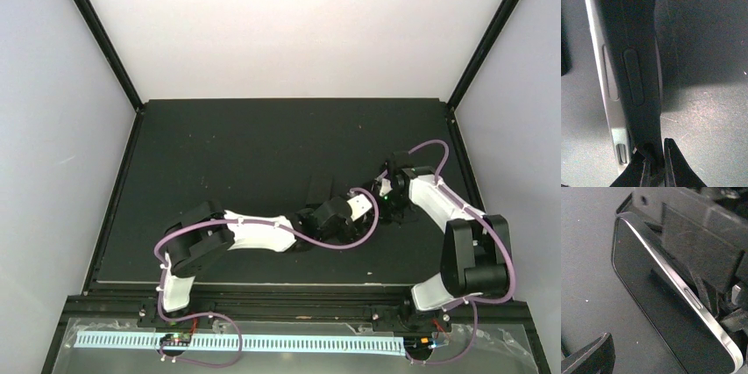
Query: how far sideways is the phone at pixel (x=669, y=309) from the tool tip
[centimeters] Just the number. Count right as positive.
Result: -1
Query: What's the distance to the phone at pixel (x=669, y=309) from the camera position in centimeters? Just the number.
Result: 15
